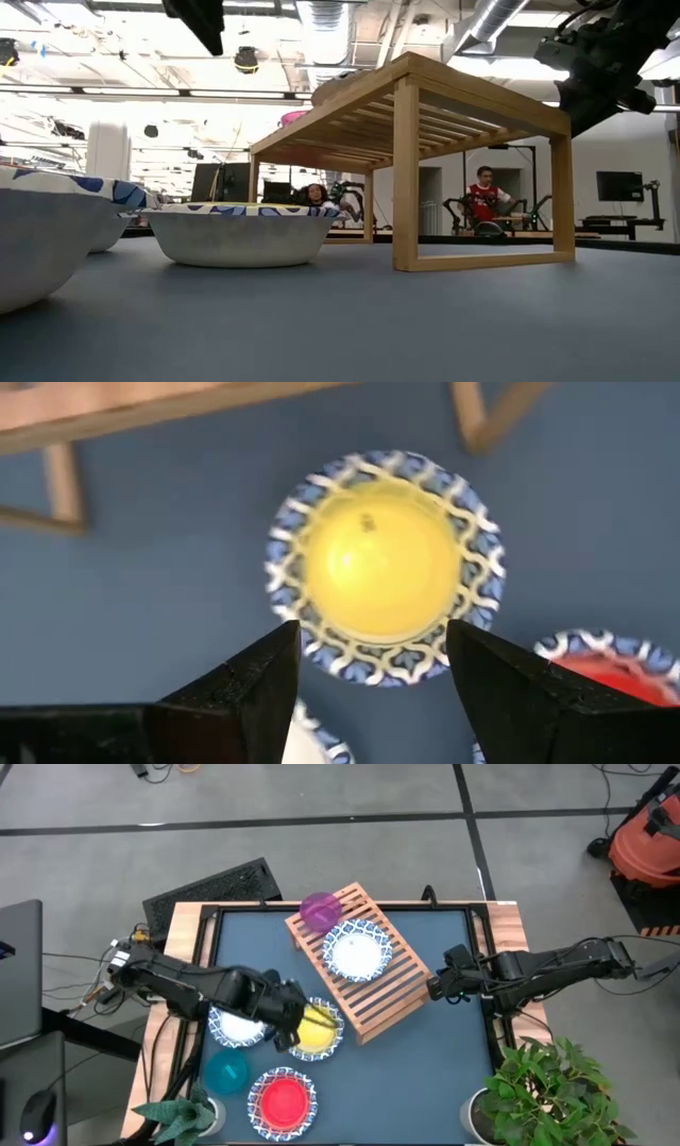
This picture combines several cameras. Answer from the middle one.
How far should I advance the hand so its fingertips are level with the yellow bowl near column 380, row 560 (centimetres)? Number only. 20.4
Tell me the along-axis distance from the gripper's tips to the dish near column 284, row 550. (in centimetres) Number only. 17.1
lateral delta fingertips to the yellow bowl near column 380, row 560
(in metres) right by 0.023
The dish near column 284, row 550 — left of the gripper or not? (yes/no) Yes.
